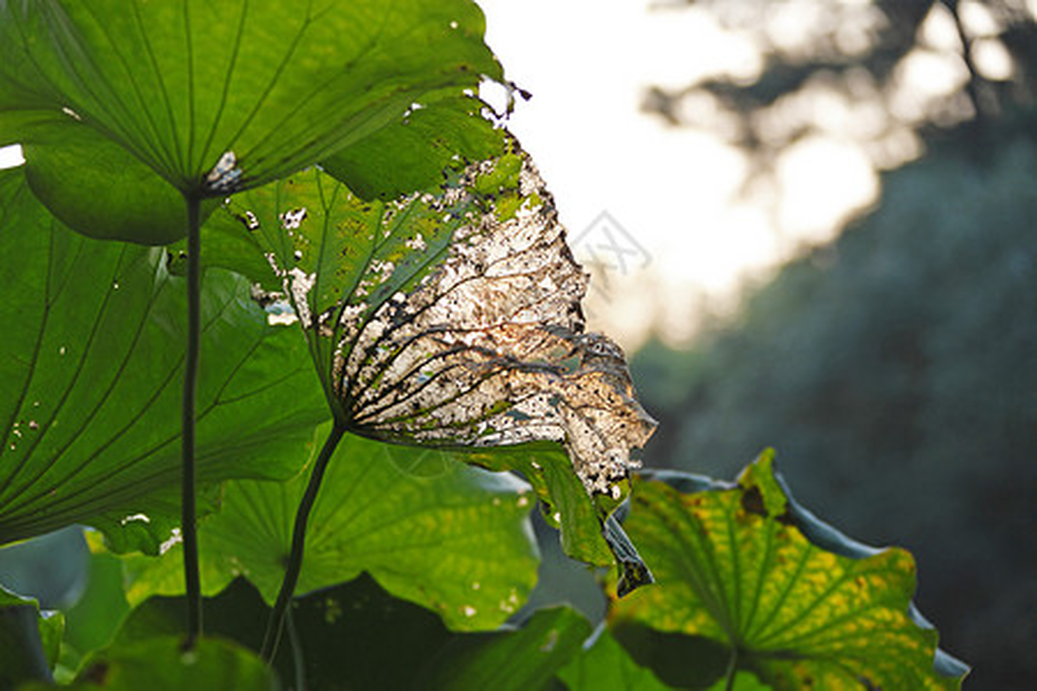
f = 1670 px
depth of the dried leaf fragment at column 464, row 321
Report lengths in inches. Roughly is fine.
about 50 in

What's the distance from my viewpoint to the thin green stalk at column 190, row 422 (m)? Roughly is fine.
about 1.13 m

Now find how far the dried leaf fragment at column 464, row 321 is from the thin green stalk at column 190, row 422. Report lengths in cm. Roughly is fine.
about 24 cm

